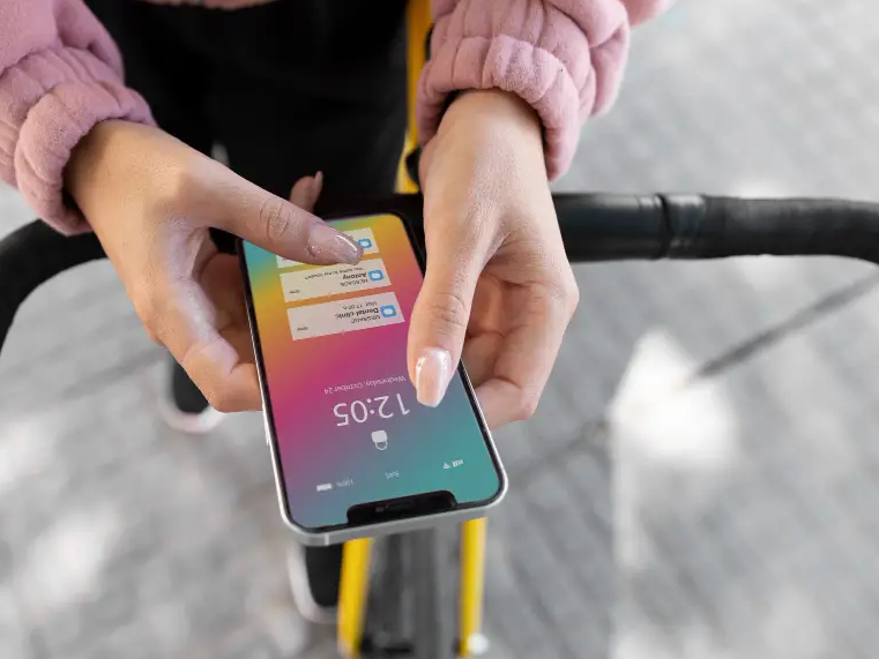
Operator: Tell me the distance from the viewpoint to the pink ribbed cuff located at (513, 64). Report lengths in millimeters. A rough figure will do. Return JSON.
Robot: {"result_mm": 534}
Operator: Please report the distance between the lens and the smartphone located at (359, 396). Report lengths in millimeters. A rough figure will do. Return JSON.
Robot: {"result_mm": 540}
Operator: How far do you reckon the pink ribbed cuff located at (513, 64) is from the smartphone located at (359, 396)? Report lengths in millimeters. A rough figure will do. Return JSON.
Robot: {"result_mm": 157}
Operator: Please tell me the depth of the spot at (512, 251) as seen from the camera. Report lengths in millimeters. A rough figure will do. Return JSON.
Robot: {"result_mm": 540}
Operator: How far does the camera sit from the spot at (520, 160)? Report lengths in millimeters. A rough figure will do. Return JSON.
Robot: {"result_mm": 541}
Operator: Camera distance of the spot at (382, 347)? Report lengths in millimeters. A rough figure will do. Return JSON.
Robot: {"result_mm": 549}
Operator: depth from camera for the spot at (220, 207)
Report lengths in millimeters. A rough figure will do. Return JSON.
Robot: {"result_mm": 527}
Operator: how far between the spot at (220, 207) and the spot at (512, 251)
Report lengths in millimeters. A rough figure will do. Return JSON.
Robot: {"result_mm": 127}
